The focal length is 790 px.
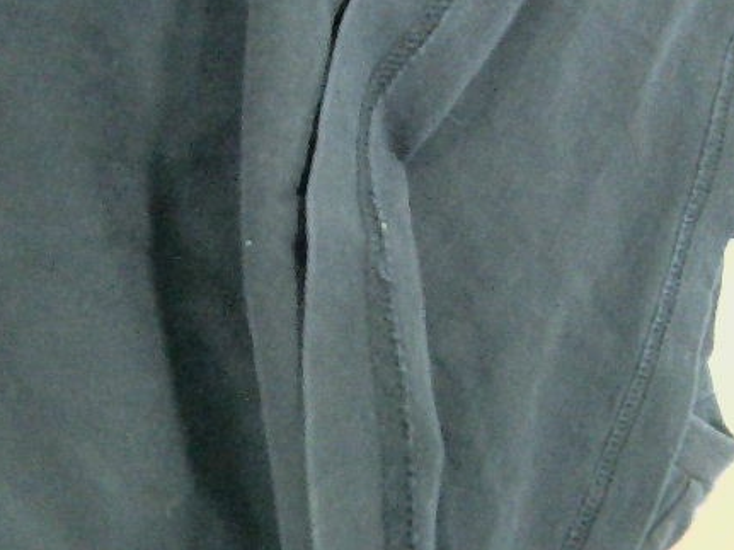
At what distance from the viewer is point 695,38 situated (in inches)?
9.51

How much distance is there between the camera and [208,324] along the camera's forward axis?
18.1cm

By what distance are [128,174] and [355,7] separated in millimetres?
65

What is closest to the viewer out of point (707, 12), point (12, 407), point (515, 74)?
point (12, 407)

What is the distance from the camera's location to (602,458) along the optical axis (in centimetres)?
22.8

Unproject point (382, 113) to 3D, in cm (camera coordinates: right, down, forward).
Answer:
(0.4, -4.0, 19.4)

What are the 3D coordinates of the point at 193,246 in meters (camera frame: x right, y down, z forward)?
(-0.040, -0.007, 0.182)

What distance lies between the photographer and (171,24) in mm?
179

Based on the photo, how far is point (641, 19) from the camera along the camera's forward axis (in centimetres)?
23.1

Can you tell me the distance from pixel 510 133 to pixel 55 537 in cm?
15.0

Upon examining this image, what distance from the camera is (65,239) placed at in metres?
0.17

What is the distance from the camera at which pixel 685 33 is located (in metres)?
0.24

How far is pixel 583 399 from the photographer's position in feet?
0.74

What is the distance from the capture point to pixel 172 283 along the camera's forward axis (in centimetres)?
17.9

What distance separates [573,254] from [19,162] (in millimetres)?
146

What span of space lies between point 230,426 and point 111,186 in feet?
0.20

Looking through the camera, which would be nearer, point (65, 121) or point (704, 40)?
point (65, 121)

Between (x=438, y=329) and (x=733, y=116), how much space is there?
119mm

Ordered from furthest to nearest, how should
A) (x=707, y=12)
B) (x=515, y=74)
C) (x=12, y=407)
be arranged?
(x=707, y=12)
(x=515, y=74)
(x=12, y=407)

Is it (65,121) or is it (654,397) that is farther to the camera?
(654,397)

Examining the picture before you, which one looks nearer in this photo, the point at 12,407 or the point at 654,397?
the point at 12,407

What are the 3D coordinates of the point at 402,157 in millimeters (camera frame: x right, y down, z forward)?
(9, -31, 205)

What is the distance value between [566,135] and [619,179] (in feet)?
0.07
